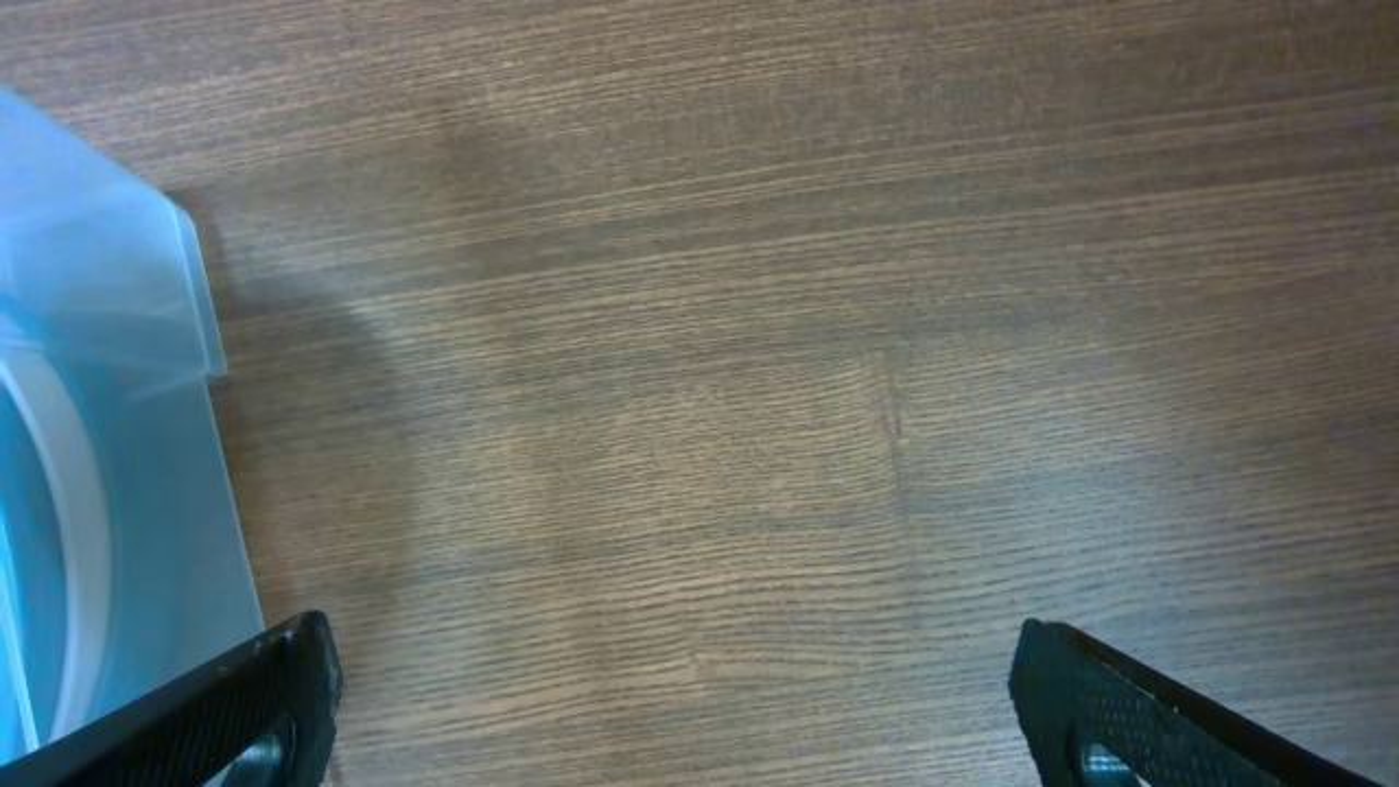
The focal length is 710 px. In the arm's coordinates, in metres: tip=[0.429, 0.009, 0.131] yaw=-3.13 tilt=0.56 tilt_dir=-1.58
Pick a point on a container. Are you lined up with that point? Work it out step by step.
Container: pixel (127, 597)
Spot straight below the gripper: (689, 552)
Gap right in the picture ≈ -0.141 m
Gap up in the picture ≈ -0.007 m
Picture right, in the arm's axes = (cos(yaw), sin(yaw)) = (cos(-3.13), sin(-3.13)) = (-1.000, -0.012)
Picture up, in the arm's axes = (-sin(yaw), cos(yaw)) = (0.012, -1.000)
Move = gap right × picture right + gap up × picture up = -0.141 × (-1.000, -0.012) + (-0.007) × (0.012, -1.000) = (0.141, 0.009) m
New position = tip + move = (0.429, 0.009) + (0.141, 0.009) = (0.570, 0.018) m
Length of the move = √(0.141² + 0.009²) = 0.141 m
Lined up (within 0.02 m)? 0.141 ≥ 0.02, so no
